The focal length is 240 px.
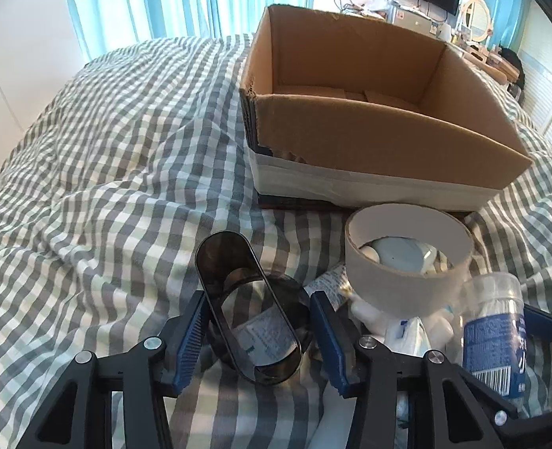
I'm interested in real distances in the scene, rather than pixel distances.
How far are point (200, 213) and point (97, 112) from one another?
23.9 cm

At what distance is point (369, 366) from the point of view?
6.5 centimetres

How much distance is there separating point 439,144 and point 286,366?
144 mm

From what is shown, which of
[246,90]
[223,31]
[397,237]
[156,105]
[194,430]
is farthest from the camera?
[223,31]

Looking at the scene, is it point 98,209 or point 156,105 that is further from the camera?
point 156,105

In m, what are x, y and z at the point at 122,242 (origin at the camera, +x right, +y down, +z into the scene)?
(-0.102, 0.011, 0.140)

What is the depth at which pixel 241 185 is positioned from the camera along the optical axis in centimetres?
19.4

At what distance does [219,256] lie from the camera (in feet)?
0.43

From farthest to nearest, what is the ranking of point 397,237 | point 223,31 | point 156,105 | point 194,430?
point 223,31, point 156,105, point 397,237, point 194,430

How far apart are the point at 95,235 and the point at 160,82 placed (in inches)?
9.68

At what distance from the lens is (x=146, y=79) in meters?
0.28

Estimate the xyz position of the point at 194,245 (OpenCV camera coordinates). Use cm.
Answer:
(-5.2, 1.3, 14.8)

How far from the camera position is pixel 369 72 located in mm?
239

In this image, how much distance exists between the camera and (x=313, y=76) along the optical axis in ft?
0.84

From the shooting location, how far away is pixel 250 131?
12.0 cm

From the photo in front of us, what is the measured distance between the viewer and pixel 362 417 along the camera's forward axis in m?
0.04

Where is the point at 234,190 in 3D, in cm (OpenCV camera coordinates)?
(-3.3, -2.7, 18.9)

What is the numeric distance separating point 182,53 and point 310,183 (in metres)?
0.40

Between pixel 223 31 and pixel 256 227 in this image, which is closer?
pixel 256 227

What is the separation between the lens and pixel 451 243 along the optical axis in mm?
127

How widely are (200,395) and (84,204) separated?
178 millimetres

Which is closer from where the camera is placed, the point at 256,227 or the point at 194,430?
the point at 194,430

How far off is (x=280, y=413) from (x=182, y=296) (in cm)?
8.5
